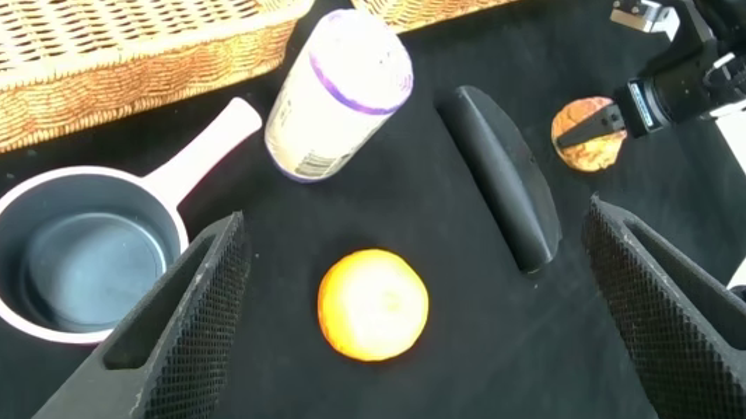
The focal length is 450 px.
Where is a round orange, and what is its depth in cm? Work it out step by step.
Location: (375, 307)
Endpoints: (373, 248), (373, 362)
Apparent span = 362 - 248 = 114 px
Actual span ≈ 7.3 cm
Depth = focal length · actual span / apparent span = 450 · 7.3 / 114 = 28.8 cm
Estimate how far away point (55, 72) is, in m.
0.22
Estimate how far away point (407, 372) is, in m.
0.33
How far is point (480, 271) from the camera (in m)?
0.39
